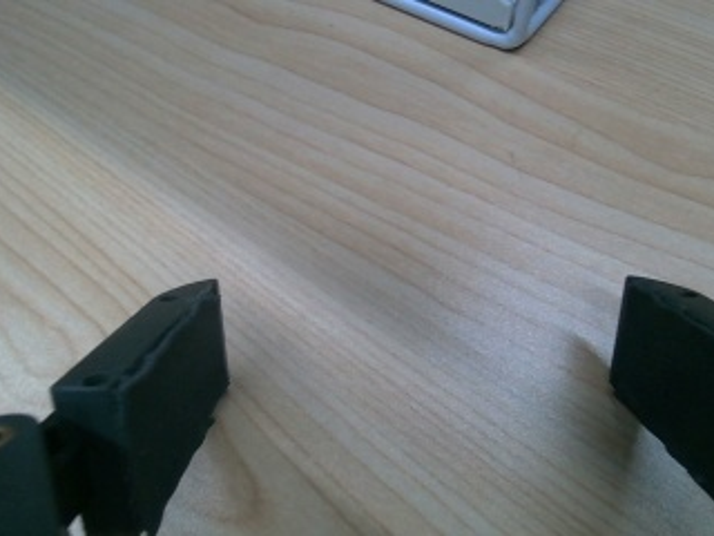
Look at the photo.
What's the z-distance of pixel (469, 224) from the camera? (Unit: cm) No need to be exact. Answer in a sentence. Pixel (469, 224) appears at a camera distance of 12 cm.
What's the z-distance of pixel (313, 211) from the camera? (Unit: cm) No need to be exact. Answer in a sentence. Pixel (313, 211) appears at a camera distance of 12 cm.
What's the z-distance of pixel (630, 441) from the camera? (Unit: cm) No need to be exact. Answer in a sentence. Pixel (630, 441) appears at a camera distance of 9 cm.
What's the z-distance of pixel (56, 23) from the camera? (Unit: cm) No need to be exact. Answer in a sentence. Pixel (56, 23) appears at a camera distance of 16 cm.
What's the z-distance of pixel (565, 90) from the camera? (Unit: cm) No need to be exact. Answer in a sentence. Pixel (565, 90) appears at a camera distance of 14 cm.
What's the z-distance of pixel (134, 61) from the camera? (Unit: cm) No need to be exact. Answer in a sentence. Pixel (134, 61) appears at a camera distance of 15 cm.
